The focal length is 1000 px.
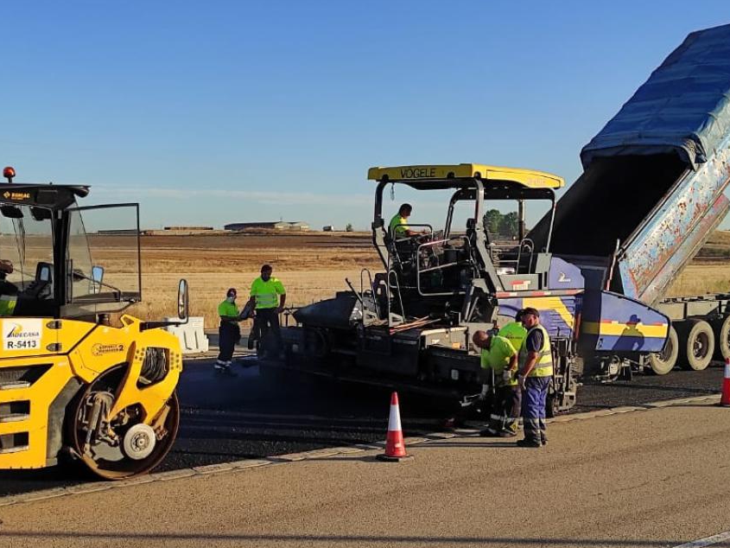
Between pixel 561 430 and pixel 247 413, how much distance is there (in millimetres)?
3568

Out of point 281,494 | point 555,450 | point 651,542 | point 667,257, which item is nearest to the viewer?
point 651,542

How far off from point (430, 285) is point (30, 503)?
6.19m

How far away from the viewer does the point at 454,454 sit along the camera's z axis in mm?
9466

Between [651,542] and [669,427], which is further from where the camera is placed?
[669,427]

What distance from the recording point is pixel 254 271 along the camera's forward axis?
5317cm

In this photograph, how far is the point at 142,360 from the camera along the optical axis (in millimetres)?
8046

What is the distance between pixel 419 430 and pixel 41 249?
470 cm

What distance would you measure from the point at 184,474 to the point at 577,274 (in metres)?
6.61

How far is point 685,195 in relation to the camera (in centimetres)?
1416

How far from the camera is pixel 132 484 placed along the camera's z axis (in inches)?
317

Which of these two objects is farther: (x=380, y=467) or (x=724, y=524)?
(x=380, y=467)

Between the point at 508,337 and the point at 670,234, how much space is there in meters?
5.08

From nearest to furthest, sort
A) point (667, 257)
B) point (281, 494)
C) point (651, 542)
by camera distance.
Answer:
point (651, 542)
point (281, 494)
point (667, 257)

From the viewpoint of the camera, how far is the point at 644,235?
13.8 metres

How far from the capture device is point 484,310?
11747 millimetres

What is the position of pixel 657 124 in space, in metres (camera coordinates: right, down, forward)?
(4.25, -2.17, 14.51)

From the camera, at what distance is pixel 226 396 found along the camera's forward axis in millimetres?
12688

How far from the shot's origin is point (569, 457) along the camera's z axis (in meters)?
9.33

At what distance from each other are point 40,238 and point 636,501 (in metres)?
5.02

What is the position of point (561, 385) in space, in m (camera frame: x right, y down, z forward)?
(2.27, 1.28, 11.46)

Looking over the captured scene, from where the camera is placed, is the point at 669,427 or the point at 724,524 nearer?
the point at 724,524

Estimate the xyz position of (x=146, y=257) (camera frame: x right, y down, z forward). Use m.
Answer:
(-14.85, -1.13, 67.93)
